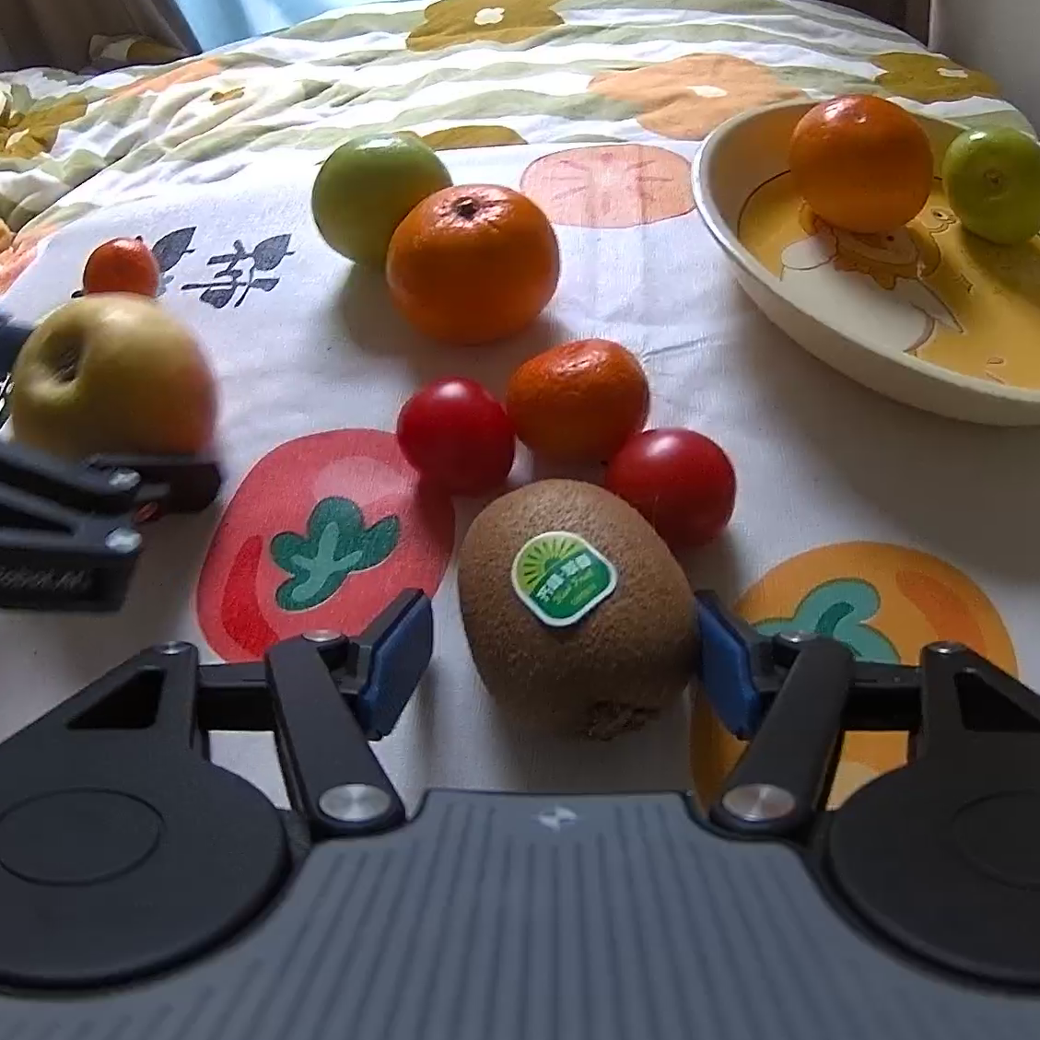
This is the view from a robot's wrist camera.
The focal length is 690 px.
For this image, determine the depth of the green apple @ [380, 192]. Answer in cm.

It's 23.7cm away.

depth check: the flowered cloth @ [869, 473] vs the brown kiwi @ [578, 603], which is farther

the flowered cloth

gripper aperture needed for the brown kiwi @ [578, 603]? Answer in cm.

Approximately 4.2cm.

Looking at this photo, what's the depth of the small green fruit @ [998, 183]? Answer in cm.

Estimated at 22.9cm.

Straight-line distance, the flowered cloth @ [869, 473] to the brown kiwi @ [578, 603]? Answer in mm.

About 117mm.

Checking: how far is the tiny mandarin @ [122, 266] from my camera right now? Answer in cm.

Approximately 25.1cm.

